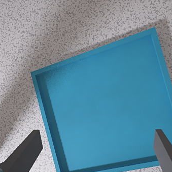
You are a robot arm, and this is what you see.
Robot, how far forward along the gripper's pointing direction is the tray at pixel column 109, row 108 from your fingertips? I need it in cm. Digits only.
9.9
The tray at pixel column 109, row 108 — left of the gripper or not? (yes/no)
No.
